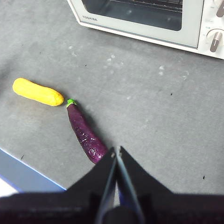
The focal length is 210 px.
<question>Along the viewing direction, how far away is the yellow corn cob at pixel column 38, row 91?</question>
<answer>46.2 centimetres.</answer>
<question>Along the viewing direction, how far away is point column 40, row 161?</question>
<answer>42.7 centimetres.</answer>
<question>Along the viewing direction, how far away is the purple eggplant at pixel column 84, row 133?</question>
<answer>38.9 centimetres.</answer>
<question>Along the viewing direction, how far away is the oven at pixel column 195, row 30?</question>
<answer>37.1 centimetres.</answer>
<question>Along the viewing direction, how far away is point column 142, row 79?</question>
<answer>44.9 centimetres.</answer>
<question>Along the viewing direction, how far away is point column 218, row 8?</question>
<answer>30.9 centimetres.</answer>
